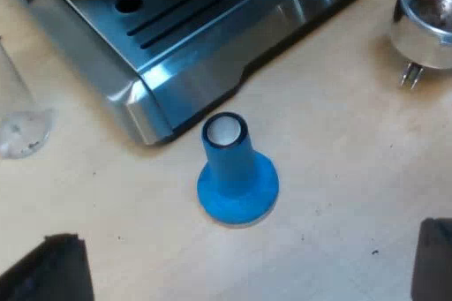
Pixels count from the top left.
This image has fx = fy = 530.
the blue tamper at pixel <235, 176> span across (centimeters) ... 4.5
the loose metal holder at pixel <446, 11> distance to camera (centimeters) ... 34.1
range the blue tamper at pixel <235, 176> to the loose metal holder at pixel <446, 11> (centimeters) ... 17.3
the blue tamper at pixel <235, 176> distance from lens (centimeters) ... 29.7
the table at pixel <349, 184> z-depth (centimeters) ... 33.3
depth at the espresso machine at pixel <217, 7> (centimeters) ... 35.0
